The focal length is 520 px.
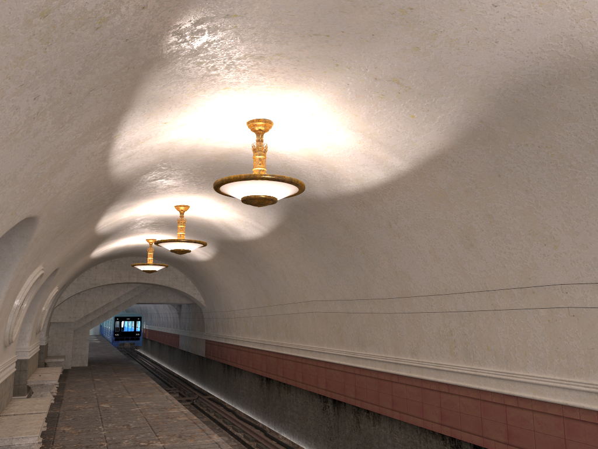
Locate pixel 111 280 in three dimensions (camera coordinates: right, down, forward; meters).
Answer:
(-6.67, 1.99, 18.45)

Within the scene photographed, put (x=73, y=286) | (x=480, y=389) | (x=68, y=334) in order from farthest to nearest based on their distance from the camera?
1. (x=68, y=334)
2. (x=73, y=286)
3. (x=480, y=389)

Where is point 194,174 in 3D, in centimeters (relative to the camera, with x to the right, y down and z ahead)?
(-158, -76, 785)

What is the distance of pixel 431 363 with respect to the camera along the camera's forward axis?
7.26 metres

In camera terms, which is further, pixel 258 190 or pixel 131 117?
pixel 258 190

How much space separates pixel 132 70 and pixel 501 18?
8.41 ft

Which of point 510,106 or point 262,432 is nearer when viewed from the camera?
point 510,106

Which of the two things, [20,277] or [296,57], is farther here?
[20,277]

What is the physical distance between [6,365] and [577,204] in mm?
7825

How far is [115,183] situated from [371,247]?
378 centimetres

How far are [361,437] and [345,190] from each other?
15.3 ft

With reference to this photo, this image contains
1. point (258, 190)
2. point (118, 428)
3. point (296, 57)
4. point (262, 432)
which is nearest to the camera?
point (296, 57)

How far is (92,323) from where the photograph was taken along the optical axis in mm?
20236

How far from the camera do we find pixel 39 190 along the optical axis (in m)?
4.40

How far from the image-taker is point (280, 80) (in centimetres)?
474

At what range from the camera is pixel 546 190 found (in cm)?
483

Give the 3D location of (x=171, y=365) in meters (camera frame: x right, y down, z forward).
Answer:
(-6.82, 7.51, 27.70)

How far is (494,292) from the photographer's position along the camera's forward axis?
6027 millimetres

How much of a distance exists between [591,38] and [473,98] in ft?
3.66

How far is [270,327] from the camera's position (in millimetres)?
13392

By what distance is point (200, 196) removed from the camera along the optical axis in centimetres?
935

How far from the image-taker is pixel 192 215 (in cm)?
1108

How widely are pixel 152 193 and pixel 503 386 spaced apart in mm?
5946
